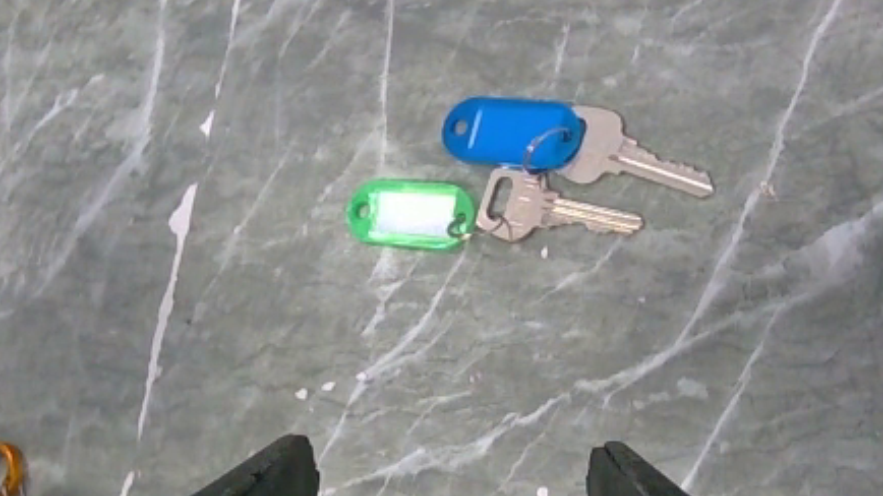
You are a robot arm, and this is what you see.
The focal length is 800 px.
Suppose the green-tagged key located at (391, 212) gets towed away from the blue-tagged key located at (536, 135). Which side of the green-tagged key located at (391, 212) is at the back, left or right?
right
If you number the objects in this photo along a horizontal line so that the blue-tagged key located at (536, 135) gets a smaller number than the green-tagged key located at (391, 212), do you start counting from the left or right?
right
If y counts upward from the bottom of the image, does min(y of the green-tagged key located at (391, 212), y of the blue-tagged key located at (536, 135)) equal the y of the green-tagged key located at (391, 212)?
yes
